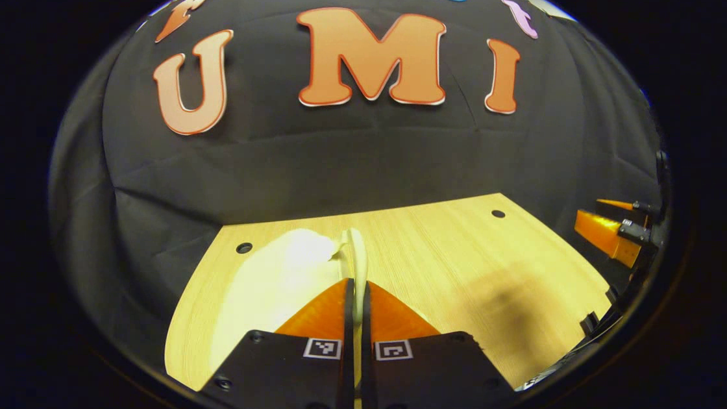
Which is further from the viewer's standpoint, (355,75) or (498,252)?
(498,252)

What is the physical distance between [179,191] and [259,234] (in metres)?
0.373

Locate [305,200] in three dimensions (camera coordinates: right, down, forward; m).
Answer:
(-0.192, -0.013, 0.669)

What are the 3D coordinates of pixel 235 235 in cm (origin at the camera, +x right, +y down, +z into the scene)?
(-46.1, 13.1, 64.2)

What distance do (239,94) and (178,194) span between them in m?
0.481

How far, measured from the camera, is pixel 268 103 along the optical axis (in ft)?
1.465

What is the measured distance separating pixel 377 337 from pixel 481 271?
1.793 feet

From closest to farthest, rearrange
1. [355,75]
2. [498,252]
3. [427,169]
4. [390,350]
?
[390,350] < [355,75] < [498,252] < [427,169]

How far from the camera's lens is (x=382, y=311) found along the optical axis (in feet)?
0.347

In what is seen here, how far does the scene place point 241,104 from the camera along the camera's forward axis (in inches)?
16.85

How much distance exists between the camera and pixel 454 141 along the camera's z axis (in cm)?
60.5

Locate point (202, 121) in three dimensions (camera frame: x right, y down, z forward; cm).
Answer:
(-46.4, -26.6, 41.8)

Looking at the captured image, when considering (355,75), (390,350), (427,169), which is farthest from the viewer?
(427,169)

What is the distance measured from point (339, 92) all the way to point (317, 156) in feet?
0.714

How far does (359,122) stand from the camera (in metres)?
0.529

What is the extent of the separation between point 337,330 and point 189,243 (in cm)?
90.1

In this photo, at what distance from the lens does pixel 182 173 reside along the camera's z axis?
0.507m

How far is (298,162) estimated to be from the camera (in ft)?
1.894

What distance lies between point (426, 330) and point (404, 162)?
1.968 feet

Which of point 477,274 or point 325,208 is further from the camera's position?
point 325,208

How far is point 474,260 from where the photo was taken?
1.740ft

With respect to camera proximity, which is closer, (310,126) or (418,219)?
(310,126)

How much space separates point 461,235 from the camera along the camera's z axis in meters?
0.627
